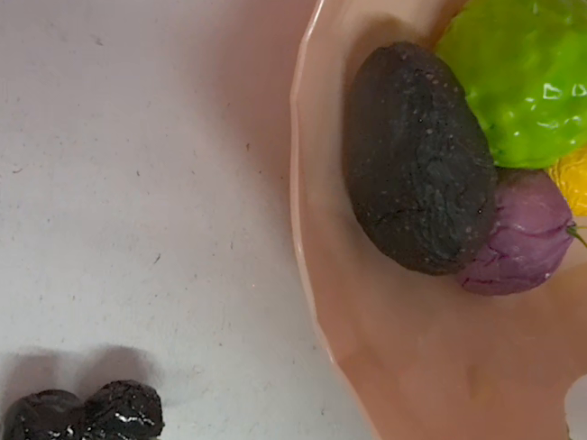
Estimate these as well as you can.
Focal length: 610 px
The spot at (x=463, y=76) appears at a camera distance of 265 mm.
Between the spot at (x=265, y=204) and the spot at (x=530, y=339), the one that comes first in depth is the spot at (x=265, y=204).
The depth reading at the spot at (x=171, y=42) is 231 mm.
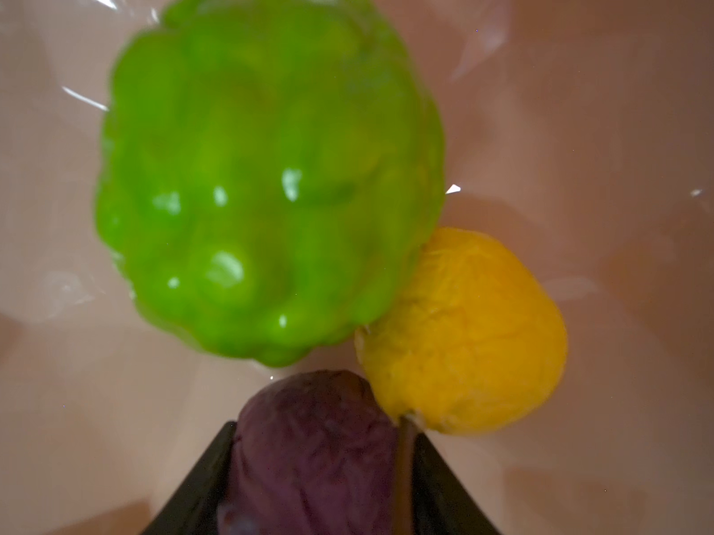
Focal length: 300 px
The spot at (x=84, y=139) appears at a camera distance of 79 mm.
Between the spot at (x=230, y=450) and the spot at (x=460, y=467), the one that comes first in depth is the spot at (x=230, y=450).
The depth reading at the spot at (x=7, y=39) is 63 mm.
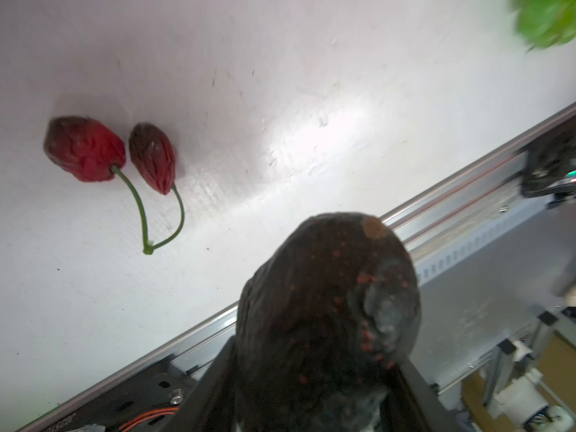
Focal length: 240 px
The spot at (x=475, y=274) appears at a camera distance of 326 mm.
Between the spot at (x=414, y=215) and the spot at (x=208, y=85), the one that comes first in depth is the spot at (x=208, y=85).
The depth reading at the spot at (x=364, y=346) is 64 mm.
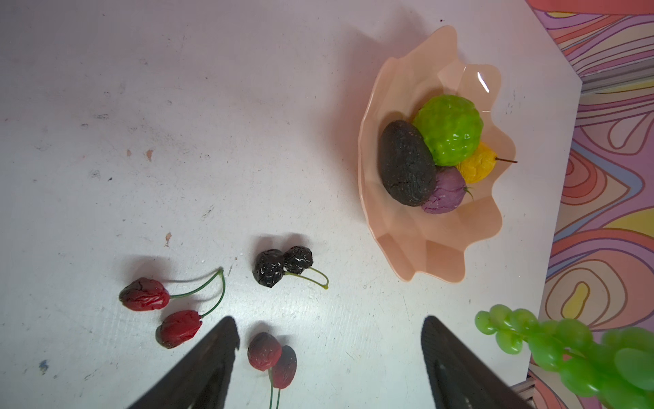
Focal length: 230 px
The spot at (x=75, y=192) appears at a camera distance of 159 mm.
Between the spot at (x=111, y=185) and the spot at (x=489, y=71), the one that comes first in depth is the spot at (x=111, y=185).
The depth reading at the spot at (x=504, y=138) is 301 mm.
